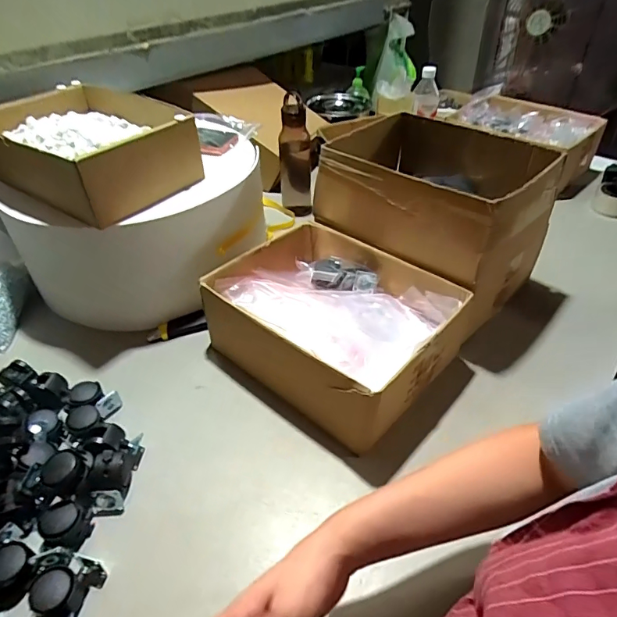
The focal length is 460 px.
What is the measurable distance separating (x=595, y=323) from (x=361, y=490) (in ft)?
1.703

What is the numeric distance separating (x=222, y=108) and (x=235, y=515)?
0.973m

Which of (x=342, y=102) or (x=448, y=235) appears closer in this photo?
(x=448, y=235)

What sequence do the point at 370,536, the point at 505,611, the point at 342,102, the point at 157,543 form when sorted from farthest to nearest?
the point at 342,102, the point at 157,543, the point at 370,536, the point at 505,611

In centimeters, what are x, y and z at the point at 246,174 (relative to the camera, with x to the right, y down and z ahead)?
(-10.5, -22.7, 77.9)

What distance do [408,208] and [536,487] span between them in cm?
40.6

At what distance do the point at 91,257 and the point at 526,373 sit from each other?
67.2cm

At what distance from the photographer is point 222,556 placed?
50.4cm

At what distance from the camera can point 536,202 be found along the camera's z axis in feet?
2.207

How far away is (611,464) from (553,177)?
1.639ft

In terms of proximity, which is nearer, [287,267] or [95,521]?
[95,521]

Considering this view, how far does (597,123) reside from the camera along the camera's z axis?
111.8cm

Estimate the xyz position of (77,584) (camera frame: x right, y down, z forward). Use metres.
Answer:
(-0.232, 0.277, 0.461)

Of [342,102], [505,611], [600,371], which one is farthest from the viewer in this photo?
[342,102]

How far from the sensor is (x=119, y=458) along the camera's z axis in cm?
54.8

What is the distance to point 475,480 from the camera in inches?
15.84

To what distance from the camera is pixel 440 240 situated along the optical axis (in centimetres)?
62.9

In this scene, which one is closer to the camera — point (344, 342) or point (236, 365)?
point (344, 342)

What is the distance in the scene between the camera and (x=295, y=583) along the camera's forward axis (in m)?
0.354

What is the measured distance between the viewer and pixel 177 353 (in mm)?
731

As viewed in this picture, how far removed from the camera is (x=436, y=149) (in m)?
0.795

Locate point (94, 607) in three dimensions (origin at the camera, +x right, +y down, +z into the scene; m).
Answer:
(-0.217, 0.302, 0.465)

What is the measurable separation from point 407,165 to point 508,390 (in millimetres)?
423
